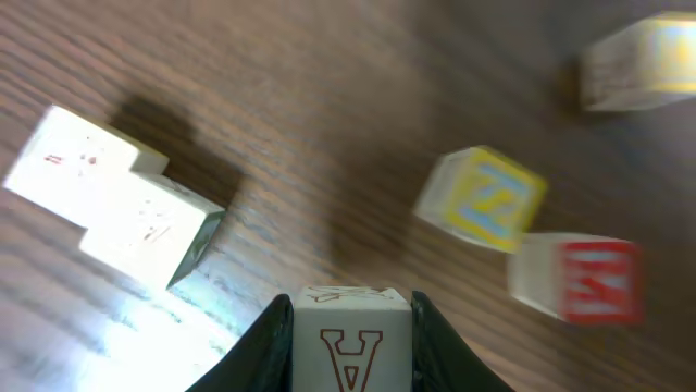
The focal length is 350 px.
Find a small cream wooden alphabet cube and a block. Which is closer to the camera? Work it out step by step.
Small cream wooden alphabet cube: pixel (78, 151), depth: about 11.4 cm
Block: pixel (351, 325), depth: about 8.0 cm
Comparison: 8.0 < 11.4
Closer to the camera: block
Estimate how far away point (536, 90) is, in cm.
16.6
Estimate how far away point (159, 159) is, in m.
0.14
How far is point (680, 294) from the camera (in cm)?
17.4
